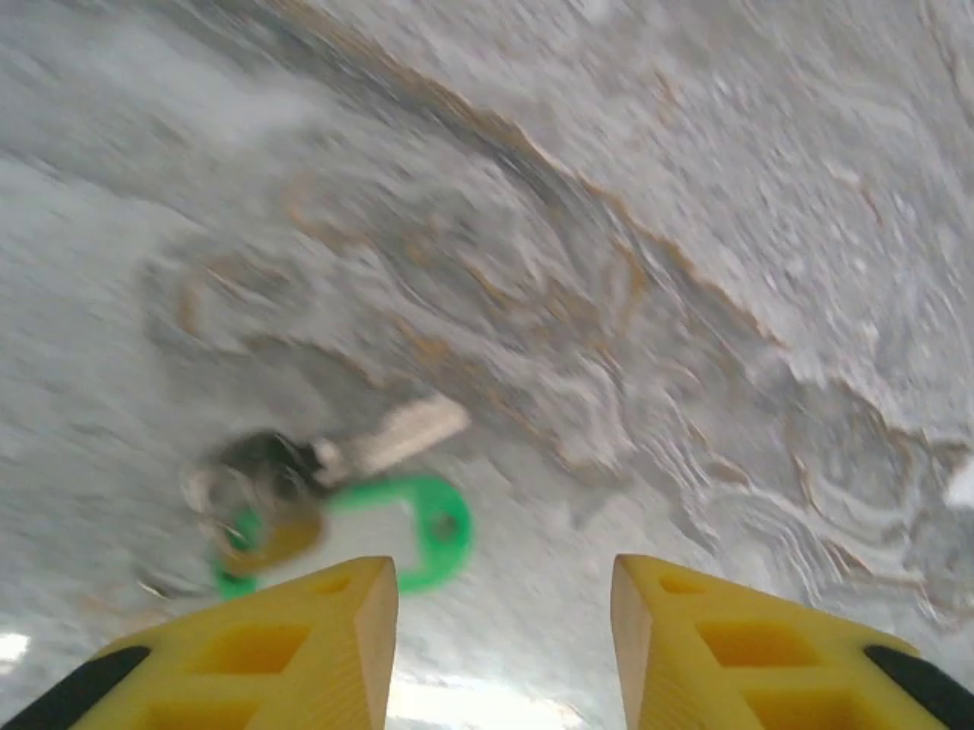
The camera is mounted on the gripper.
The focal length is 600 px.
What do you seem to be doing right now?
I seem to be moving my open gripper near a set of keys with a tag, perhaps to pick it up.
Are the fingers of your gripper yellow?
Yes, both of my gripper's fingers are mostly yellow.
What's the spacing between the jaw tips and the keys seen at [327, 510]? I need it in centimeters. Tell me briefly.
Measured at the fingertips, my distance to the keys seen at [327, 510] is 4.0 centimeters.
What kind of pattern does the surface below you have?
It has a marble-like pattern of grey and white swirls with brownish veins.
